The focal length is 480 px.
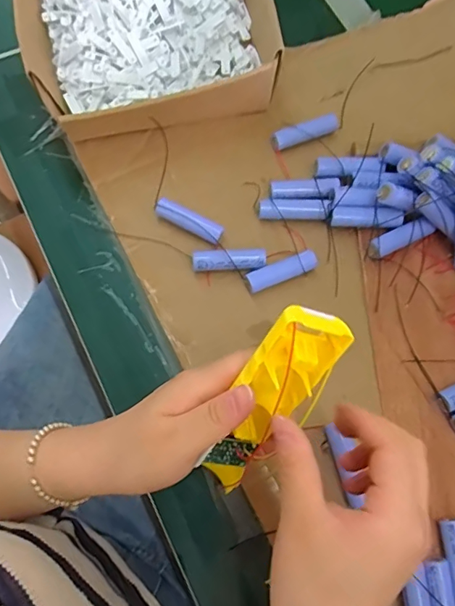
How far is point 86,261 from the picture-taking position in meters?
0.456

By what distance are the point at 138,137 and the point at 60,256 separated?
14.4cm

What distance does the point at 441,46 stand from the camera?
55.4cm

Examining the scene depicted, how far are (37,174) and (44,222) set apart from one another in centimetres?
5.5

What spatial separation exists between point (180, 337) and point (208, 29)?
0.324m

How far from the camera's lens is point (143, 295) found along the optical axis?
1.450 ft

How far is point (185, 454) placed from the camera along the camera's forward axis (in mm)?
267

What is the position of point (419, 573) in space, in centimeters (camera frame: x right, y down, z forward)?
(13.9, 19.6, 34.0)

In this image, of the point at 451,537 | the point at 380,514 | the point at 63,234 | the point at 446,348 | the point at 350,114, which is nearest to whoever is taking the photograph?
the point at 380,514

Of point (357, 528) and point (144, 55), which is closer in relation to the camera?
point (357, 528)

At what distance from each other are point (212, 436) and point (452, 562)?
0.221 m

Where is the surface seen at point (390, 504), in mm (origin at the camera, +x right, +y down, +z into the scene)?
(78, 97, 227)

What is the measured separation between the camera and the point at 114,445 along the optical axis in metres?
0.278

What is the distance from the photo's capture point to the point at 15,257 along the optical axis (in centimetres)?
112.9

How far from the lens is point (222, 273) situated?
0.445 meters

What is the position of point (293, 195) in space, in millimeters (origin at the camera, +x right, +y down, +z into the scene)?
(62, -100, 457)

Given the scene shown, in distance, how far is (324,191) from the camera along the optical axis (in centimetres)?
46.2

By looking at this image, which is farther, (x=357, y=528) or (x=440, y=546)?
(x=440, y=546)

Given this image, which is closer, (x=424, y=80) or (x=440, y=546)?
(x=440, y=546)

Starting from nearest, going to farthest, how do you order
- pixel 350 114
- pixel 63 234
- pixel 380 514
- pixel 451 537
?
pixel 380 514 → pixel 451 537 → pixel 63 234 → pixel 350 114

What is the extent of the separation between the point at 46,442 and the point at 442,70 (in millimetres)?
550

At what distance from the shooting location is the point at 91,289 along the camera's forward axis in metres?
0.447

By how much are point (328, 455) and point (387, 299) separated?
146 mm
